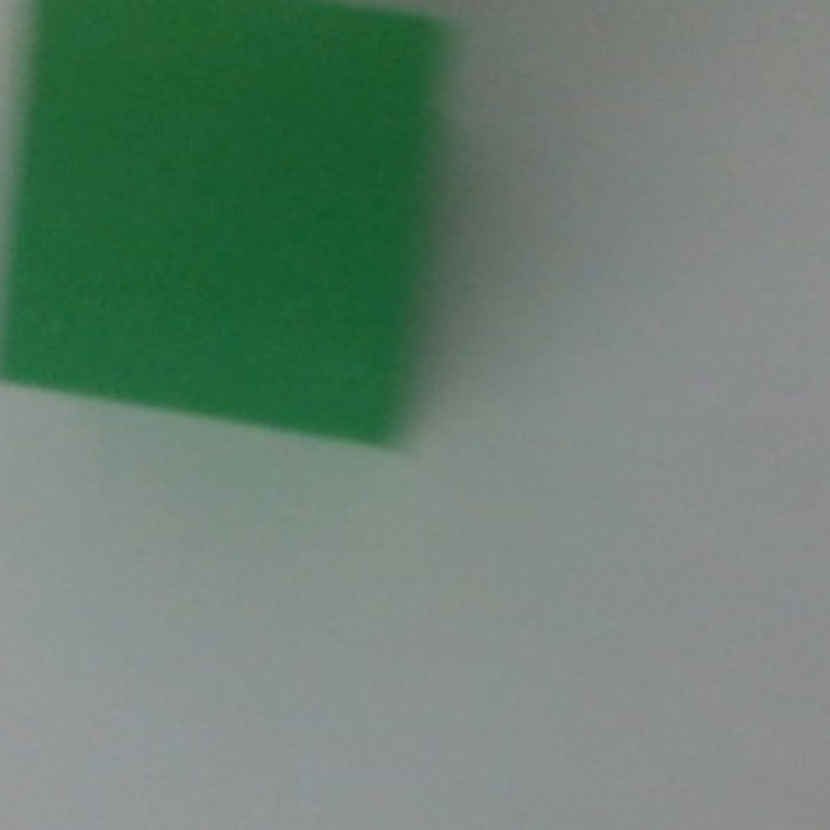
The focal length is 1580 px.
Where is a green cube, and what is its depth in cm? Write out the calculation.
Location: (218, 197)
Endpoints: (13, 168), (432, 234)
Size in pixels = √((432 - 13)² + (234 - 168)²) = 424 px
Real size ≈ 5.0 cm
Distance from the camera = focal length · real size / size in pixels = 1580 · 5.0 / 424 = 18.6 cm
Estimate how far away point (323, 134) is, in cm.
18.6
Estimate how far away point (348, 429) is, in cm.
19.0
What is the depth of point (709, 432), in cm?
23.3
